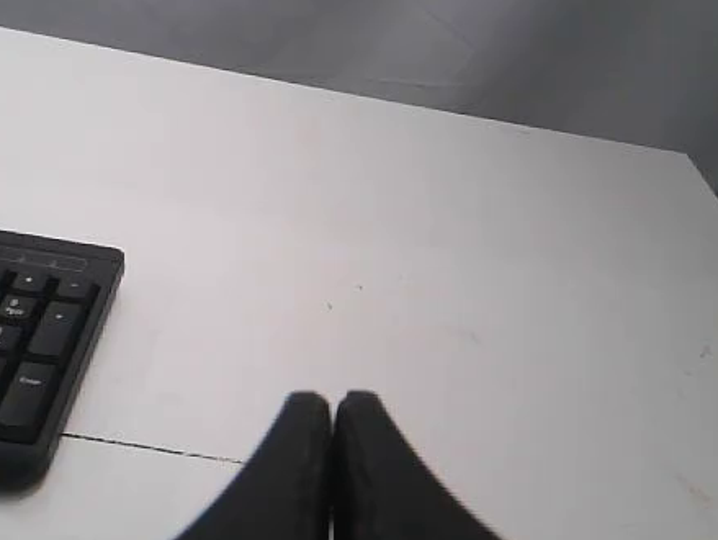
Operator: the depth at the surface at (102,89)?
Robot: 0.590 meters
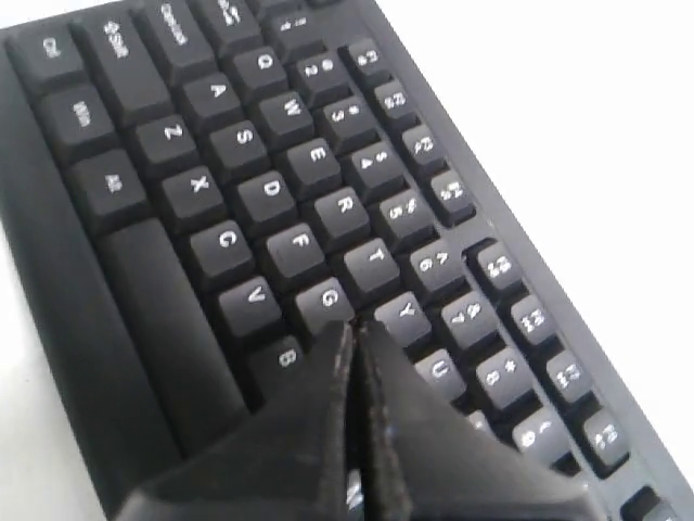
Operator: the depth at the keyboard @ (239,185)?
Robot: 0.161 meters
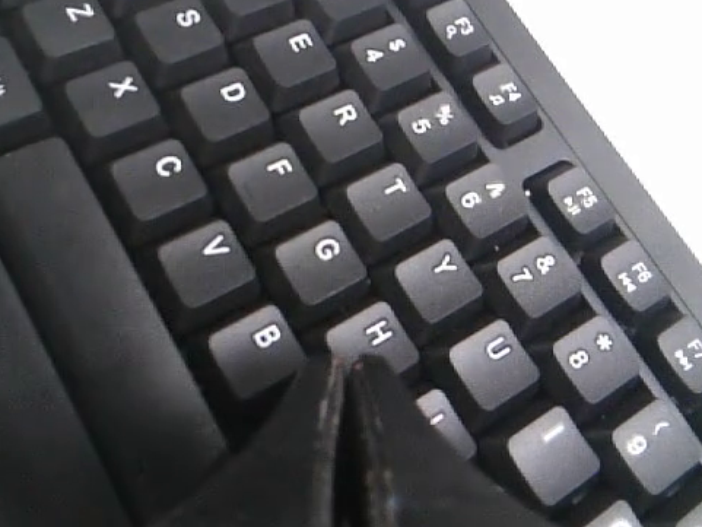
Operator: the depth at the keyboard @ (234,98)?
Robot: 0.144 meters
